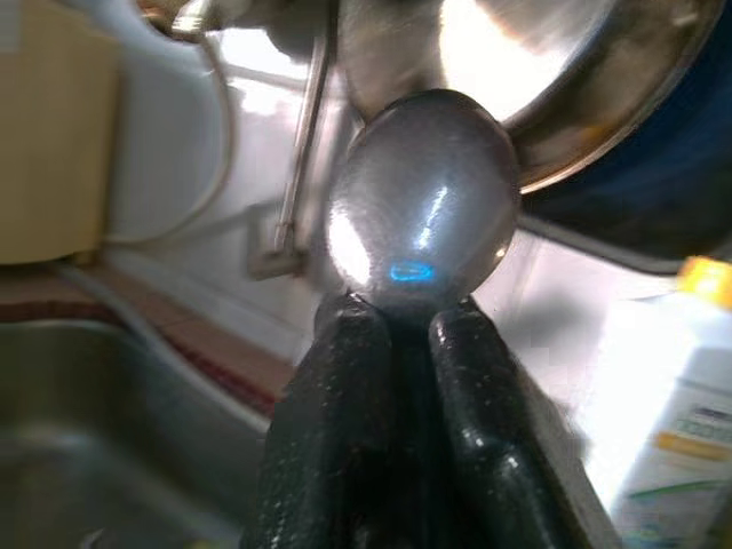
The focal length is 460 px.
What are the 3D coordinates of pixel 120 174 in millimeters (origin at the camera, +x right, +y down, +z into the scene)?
(-308, -116, 572)

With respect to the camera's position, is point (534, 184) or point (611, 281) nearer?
point (534, 184)

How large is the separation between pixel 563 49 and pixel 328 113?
228 millimetres

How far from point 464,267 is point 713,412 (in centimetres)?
24.5

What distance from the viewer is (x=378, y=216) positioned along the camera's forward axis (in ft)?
0.290

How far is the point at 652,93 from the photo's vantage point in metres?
0.260

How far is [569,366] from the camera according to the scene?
1.193 ft

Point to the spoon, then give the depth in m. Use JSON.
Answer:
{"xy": [421, 216], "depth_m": 0.087}

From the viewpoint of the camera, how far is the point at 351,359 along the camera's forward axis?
0.066m

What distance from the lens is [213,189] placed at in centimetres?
50.8

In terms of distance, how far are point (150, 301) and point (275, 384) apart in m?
0.201

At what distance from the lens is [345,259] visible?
0.090 metres

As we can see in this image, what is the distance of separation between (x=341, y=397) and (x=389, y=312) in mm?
28

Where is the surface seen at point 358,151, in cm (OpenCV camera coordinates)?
(-0.2, -2.4, 9.4)

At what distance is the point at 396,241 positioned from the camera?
86mm

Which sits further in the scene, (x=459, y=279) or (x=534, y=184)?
(x=534, y=184)

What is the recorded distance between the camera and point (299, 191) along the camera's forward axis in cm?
42.9

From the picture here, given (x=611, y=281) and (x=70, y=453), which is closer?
(x=611, y=281)
